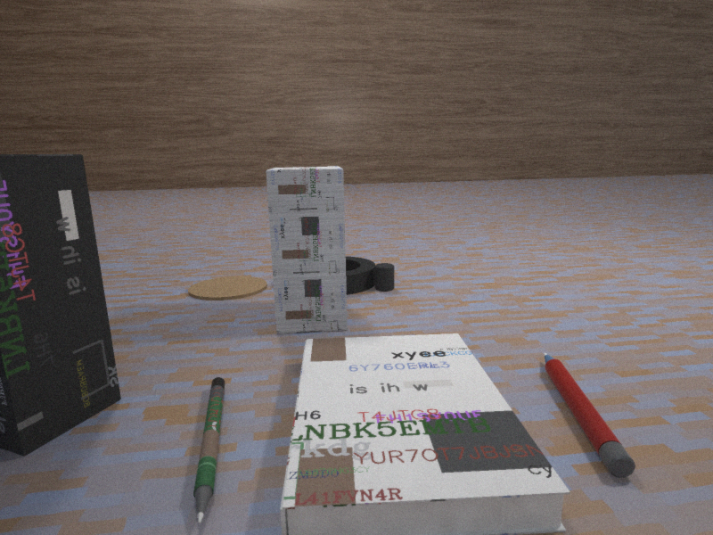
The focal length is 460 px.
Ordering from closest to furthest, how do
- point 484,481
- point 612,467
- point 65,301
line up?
point 484,481, point 612,467, point 65,301

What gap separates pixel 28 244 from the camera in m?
0.25

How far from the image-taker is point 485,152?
2.78 m

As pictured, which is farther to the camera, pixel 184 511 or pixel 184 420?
pixel 184 420

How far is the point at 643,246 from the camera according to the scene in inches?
30.98

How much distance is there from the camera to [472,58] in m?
2.64

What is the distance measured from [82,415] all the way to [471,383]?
24.7cm

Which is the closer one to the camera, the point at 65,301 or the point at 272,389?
the point at 65,301

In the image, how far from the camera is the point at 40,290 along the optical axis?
0.26m

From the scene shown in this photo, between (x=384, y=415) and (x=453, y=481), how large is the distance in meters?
0.06

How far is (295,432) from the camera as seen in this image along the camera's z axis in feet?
0.79

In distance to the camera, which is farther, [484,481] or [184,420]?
[184,420]

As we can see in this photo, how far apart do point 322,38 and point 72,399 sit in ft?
8.52

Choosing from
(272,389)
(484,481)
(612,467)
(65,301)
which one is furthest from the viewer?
(272,389)

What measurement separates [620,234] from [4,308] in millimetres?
971

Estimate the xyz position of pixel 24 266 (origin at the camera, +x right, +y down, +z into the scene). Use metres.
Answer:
(-0.182, -0.001, 0.249)

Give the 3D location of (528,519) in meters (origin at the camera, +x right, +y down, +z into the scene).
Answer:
(0.075, 0.110, 0.199)

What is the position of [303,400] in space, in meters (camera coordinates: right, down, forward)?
(-0.032, 0.079, 0.271)

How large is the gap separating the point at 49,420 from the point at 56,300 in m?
0.07

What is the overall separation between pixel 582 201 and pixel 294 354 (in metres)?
1.44

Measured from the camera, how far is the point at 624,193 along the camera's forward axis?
179.4cm

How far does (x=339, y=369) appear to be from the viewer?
12.19 inches

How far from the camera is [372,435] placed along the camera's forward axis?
0.24 m
